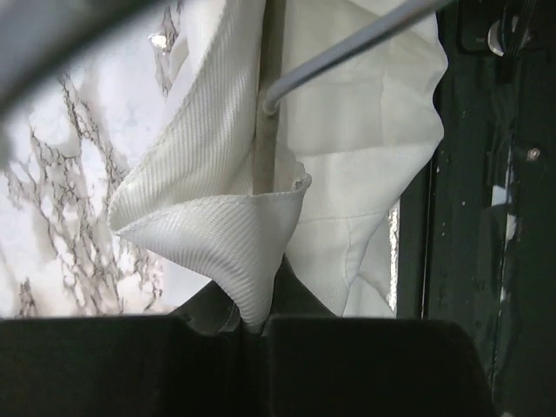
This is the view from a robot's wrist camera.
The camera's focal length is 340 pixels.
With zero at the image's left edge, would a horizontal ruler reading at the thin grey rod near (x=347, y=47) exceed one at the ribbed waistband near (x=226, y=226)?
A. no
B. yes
B
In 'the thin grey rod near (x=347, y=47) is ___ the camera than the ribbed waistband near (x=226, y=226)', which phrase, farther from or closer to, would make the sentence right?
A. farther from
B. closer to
A
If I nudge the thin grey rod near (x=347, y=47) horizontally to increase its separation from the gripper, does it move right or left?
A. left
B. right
B
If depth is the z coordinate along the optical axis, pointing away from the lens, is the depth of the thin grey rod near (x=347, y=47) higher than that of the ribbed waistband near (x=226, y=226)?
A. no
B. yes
B
